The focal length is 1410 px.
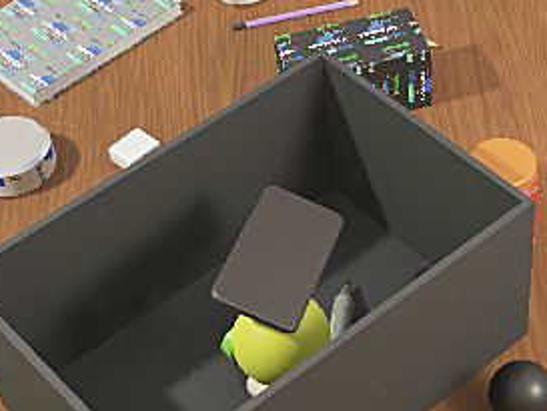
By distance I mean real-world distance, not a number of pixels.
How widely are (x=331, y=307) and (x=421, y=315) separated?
193mm

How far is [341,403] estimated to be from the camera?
1.076m

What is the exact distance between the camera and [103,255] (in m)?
1.202

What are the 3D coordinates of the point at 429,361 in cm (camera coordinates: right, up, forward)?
(12.6, -12.7, 113.4)

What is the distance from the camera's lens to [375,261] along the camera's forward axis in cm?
129.9

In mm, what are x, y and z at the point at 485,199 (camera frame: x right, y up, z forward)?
(174, 5, 1150)

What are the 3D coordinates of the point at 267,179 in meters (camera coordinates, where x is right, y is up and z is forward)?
(-0.005, 0.024, 1.293)

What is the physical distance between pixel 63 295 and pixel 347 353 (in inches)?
11.03

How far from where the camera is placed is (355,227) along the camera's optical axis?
1.331 m

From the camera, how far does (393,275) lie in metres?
1.285

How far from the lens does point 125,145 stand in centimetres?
141.3

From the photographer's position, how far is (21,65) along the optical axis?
1.512 meters

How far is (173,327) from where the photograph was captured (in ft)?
4.161

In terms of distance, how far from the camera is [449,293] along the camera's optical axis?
1094 millimetres
